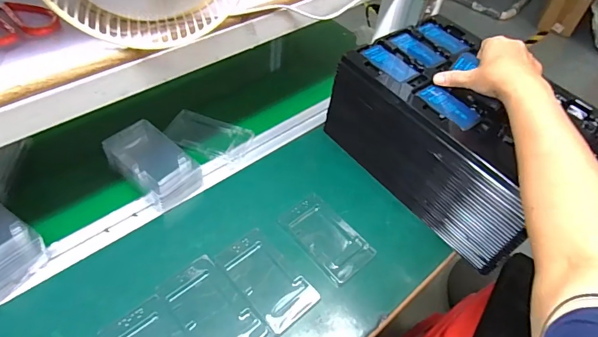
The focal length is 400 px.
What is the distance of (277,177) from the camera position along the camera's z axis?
0.62 metres

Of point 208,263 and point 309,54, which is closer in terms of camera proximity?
point 208,263

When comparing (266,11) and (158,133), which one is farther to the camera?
(158,133)

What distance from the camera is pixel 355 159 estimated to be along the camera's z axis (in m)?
0.65

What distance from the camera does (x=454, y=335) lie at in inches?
29.59

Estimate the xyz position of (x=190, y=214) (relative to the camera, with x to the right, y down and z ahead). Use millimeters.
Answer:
(-151, 64, 564)

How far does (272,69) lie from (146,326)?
0.79 m

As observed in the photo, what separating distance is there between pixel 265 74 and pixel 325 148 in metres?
0.52

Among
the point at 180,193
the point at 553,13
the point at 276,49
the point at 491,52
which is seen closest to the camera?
the point at 491,52

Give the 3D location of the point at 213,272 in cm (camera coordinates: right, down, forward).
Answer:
(-10.8, 13.0, 50.6)

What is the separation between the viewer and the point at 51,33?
1.389 ft

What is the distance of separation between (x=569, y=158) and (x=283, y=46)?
0.81 meters

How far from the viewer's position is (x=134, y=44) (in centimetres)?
42.3

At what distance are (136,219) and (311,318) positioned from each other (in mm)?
274

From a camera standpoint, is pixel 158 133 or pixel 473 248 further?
pixel 158 133

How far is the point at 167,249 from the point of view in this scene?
1.717 ft

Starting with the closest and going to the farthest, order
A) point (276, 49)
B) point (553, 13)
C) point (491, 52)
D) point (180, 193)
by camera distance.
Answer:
point (491, 52) < point (180, 193) < point (276, 49) < point (553, 13)

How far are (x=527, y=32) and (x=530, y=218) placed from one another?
2504mm

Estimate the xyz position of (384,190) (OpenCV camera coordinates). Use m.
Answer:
(0.130, 0.033, 0.616)

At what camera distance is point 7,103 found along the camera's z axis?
0.37 m

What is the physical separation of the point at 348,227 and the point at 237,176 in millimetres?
186

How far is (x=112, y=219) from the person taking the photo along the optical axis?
55.2cm

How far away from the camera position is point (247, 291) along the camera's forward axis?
1.626 feet
